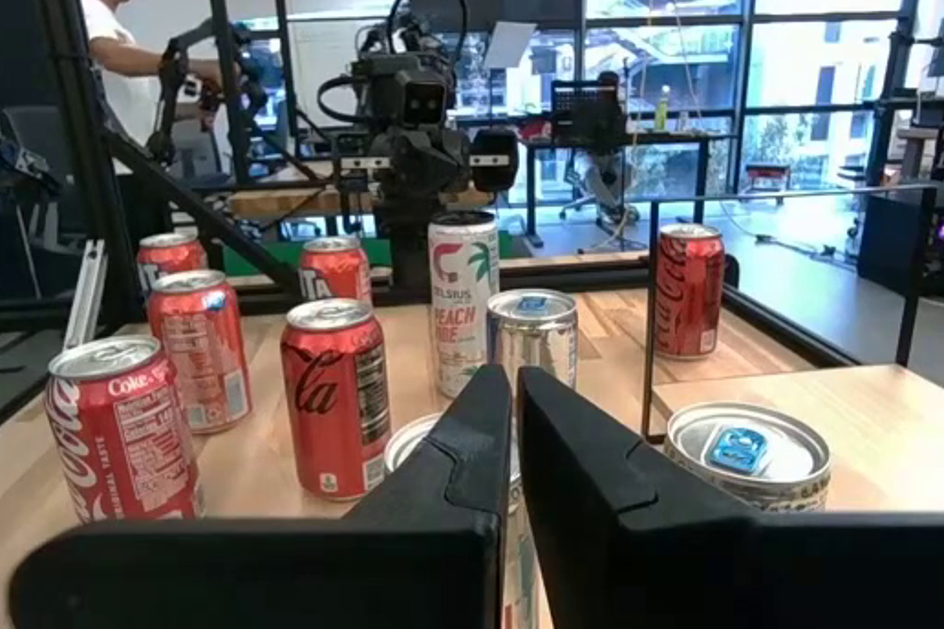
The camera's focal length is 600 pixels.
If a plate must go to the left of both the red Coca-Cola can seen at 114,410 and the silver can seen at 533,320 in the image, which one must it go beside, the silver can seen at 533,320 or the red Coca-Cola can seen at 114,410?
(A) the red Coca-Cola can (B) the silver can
(A)
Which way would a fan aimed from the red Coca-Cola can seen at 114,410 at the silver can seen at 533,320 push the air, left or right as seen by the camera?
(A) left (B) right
(B)
